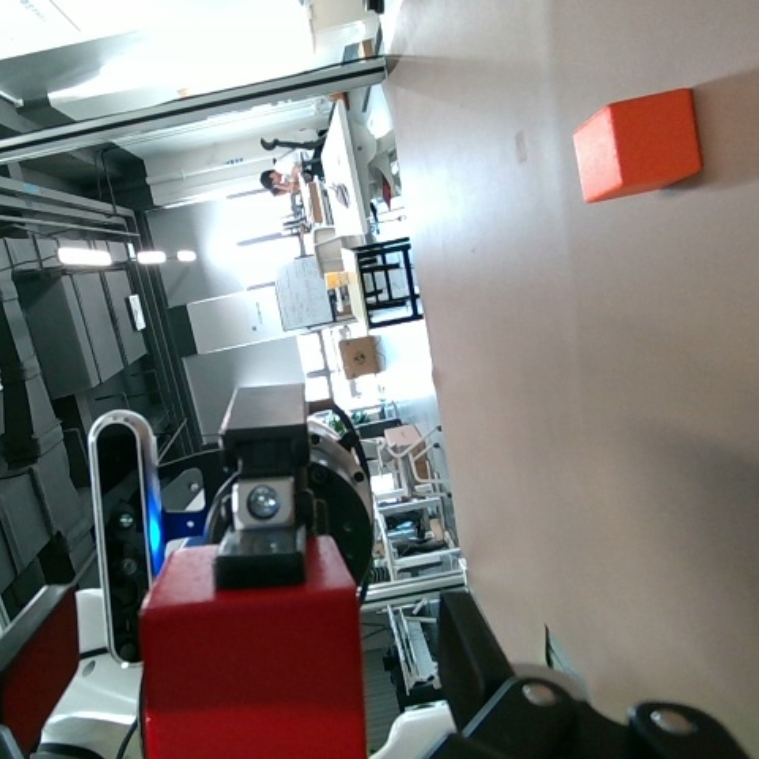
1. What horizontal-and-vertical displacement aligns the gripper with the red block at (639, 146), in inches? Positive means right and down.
(8.2, -6.8)
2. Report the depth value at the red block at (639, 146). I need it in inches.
13.9
